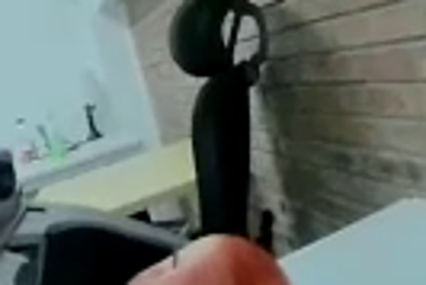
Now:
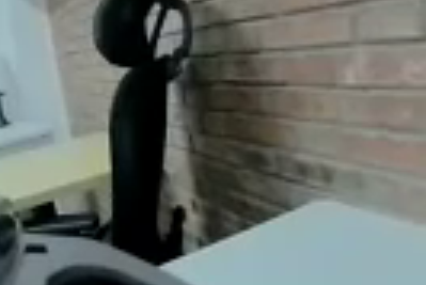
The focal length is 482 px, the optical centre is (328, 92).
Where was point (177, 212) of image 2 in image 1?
[266, 215]
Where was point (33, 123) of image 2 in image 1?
[124, 134]
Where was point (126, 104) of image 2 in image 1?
[207, 111]
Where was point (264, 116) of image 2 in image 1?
[345, 116]
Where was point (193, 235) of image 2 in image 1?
[284, 236]
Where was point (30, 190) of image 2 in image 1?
[121, 200]
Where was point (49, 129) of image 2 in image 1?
[139, 139]
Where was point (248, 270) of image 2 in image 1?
[327, 273]
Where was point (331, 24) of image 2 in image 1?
[406, 17]
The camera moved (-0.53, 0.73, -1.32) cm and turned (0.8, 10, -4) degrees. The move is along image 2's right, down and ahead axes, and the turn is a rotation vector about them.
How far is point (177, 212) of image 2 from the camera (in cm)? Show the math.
In image 1: (266, 215)
Lens distortion: too large to triangulate
Estimated depth ≈ 92.1 cm
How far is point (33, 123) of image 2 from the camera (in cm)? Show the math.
In image 1: (124, 134)
Lens distortion: too large to triangulate
Estimated depth ≈ 207.8 cm
